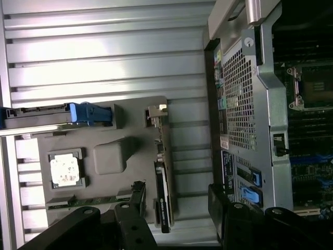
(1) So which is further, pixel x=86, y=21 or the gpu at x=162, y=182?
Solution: pixel x=86, y=21
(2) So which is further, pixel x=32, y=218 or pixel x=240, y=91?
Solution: pixel x=32, y=218
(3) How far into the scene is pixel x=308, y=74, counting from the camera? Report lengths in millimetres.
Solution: ~326 millimetres
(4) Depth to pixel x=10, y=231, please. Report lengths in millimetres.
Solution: ~348 millimetres
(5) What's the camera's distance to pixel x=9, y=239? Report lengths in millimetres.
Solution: ~349 millimetres
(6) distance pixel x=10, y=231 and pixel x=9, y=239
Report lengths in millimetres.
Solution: ~14 millimetres
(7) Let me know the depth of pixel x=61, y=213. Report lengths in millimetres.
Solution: ~337 millimetres
